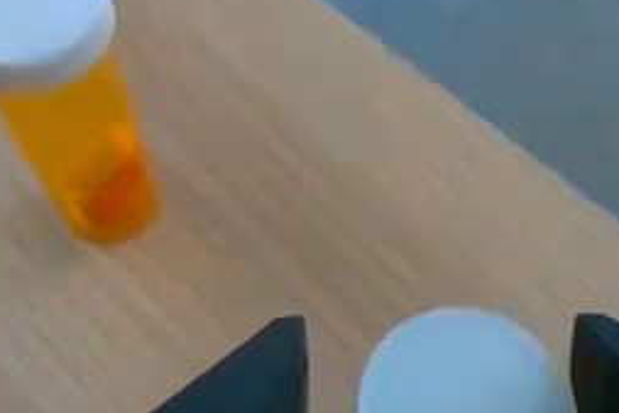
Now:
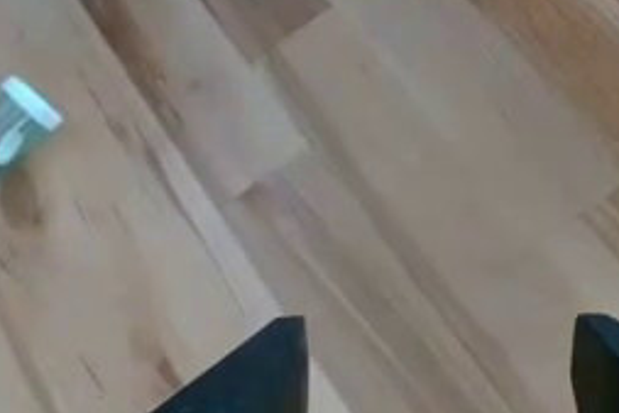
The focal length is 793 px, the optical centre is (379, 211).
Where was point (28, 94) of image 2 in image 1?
out of view
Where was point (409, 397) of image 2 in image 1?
out of view
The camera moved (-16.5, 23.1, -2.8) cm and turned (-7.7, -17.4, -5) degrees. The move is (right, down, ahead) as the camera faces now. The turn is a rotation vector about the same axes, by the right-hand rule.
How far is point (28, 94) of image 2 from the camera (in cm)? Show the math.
Same point in image 1: out of view, so can't triangulate
Depth ≈ 32.3 cm
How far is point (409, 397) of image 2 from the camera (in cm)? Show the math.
Same point in image 1: out of view, so can't triangulate
Depth ≈ 26.8 cm
